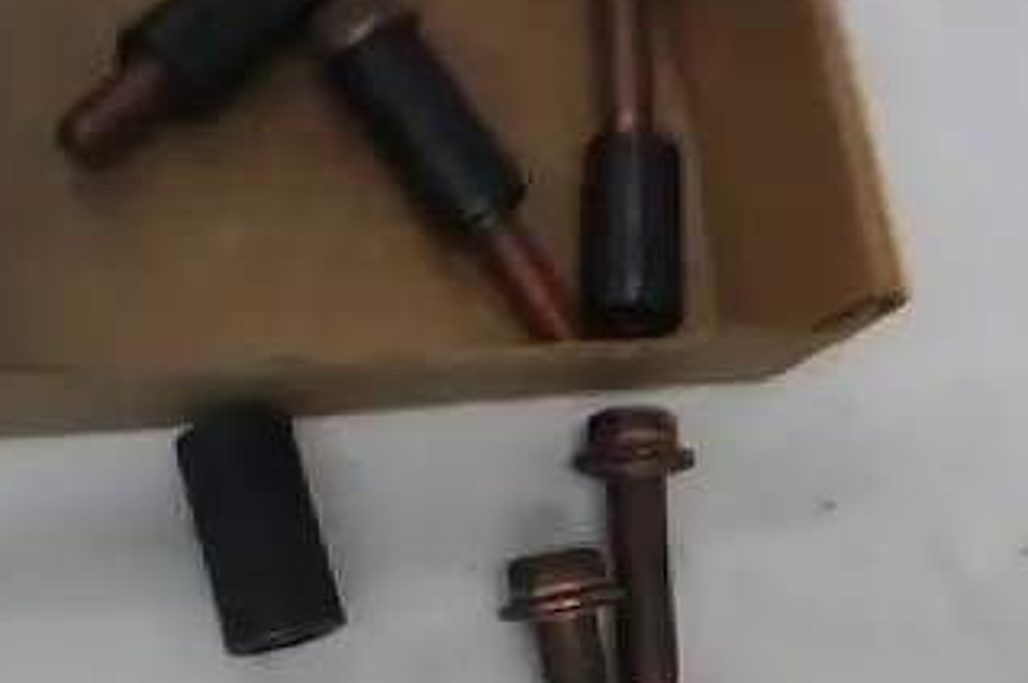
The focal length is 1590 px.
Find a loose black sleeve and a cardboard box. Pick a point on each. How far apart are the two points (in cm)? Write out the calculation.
Loose black sleeve: at (262, 529), depth ≈ 23.2 cm
Cardboard box: at (372, 372), depth ≈ 22.7 cm
Offset across the image ≈ 2.8 cm
Depth offset = 23.2 − 22.7 = 0.5 cm
Total distance = √(offset across the image² + depth offset²) = √(2.8² + 0.5²) = 2.8 cm
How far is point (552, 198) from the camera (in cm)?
28.2
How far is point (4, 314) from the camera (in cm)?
24.0
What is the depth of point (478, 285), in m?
0.271
